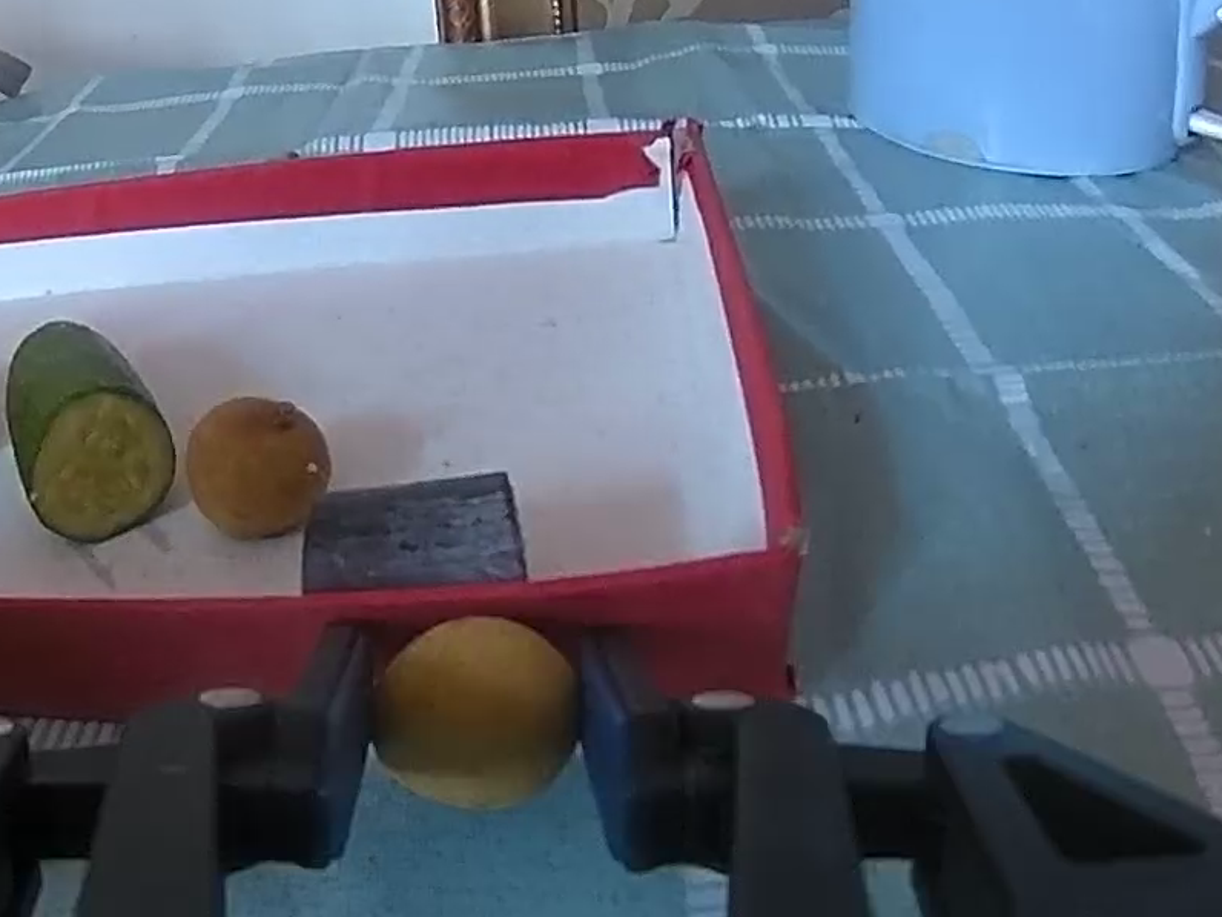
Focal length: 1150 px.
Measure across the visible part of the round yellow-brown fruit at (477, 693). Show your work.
Real size ≈ 2.4 cm
Endpoints: (473, 809), (481, 618)
Size in the image = √((481 − 473)² + (809 − 618)²) = 191 px
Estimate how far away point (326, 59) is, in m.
0.62
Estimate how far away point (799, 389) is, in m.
0.28
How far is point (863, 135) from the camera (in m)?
0.44
